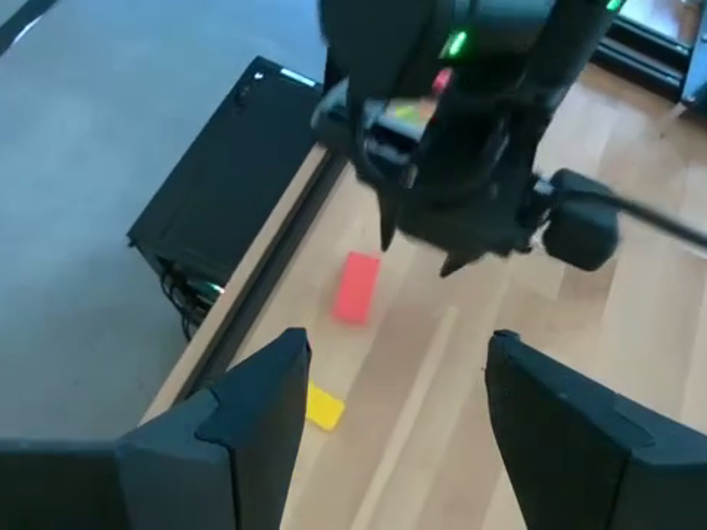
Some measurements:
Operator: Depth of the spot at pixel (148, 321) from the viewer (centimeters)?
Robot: Close to 118.2 centimeters.
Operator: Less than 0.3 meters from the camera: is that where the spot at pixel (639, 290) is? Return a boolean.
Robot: False
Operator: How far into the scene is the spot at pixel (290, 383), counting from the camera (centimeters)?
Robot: It's roughly 8.5 centimeters from the lens.
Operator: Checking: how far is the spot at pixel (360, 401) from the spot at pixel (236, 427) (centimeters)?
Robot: I get 35.1 centimeters.
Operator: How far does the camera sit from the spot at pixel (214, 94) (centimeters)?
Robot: 148.3 centimeters, roughly.
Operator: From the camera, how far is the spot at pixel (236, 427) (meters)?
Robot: 0.063 meters from the camera.
